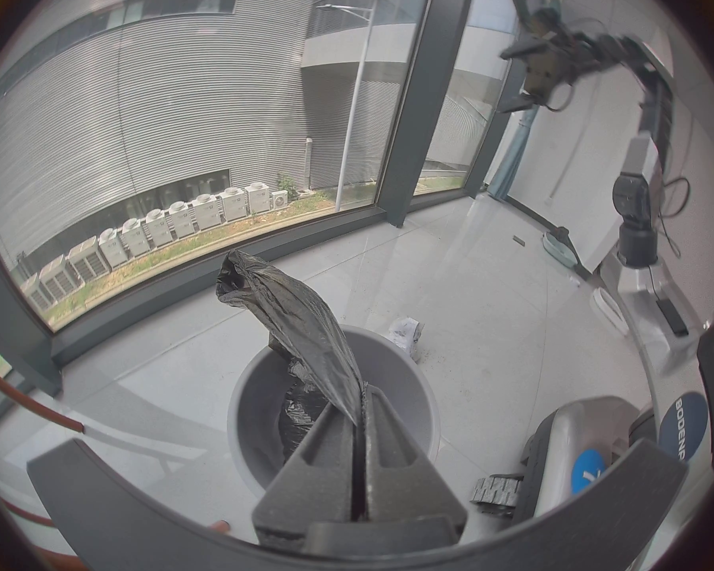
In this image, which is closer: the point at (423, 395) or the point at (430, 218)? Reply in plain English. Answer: Looking at the point at (423, 395) and the point at (430, 218), what sits nearer the lens is the point at (423, 395).
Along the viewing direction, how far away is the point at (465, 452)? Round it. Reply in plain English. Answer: From the viewpoint of this photo, the point at (465, 452) is 36 cm away.
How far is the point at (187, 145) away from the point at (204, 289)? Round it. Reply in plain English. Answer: A string stretched from the point at (187, 145) to the point at (204, 289) would measure 40 cm.
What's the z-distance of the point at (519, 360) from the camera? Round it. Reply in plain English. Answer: The distance from the camera to the point at (519, 360) comes out to 57 cm.
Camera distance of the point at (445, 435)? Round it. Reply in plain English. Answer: The estimated depth of the point at (445, 435) from the camera is 39 cm.
